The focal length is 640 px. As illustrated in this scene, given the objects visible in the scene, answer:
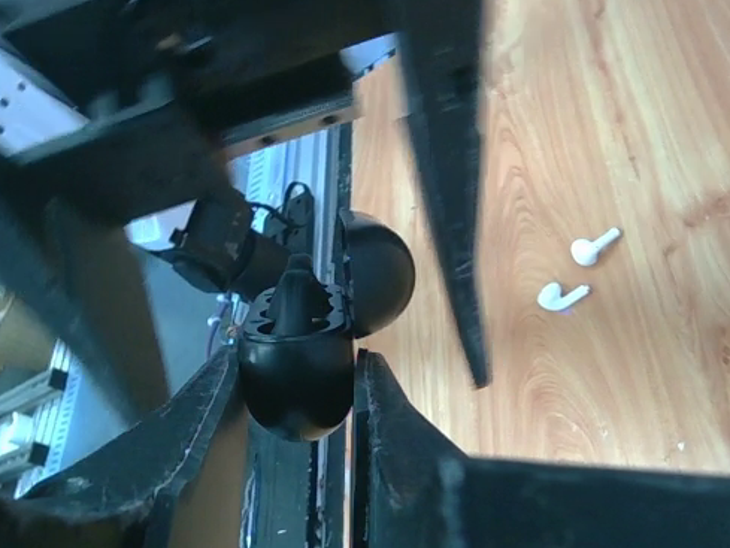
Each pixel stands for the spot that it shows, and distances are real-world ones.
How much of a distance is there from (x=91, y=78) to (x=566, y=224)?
36.2 cm

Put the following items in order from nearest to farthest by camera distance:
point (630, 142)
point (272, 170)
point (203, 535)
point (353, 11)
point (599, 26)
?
1. point (203, 535)
2. point (353, 11)
3. point (630, 142)
4. point (599, 26)
5. point (272, 170)

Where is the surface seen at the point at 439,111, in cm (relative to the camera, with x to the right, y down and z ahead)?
(1.5, -3.4, 13.7)

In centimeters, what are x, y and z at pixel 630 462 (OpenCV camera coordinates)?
(14.4, 10.3, 35.8)

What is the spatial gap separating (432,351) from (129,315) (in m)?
0.327

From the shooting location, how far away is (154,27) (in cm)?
14.8

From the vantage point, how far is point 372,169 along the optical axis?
0.630 m

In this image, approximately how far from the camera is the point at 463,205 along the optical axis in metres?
0.148

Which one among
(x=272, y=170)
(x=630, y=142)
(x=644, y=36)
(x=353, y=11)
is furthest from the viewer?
(x=272, y=170)

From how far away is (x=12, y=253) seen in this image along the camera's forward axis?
5.67 inches

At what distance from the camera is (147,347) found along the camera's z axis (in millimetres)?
186

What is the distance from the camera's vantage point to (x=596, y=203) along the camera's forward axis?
44.3cm

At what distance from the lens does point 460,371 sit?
457 mm

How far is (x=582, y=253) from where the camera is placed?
42.3 cm

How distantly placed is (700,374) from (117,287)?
31.0 centimetres

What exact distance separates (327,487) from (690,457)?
26.3 cm

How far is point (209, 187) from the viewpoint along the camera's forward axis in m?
0.193

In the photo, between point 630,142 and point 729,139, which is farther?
point 630,142

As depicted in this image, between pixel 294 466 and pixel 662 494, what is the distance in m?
0.519

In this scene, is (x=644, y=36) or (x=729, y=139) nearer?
(x=729, y=139)

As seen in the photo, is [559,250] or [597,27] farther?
[597,27]

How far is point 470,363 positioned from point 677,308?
258 mm

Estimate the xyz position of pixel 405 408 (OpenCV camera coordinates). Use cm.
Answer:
(0.6, 2.2, 10.4)
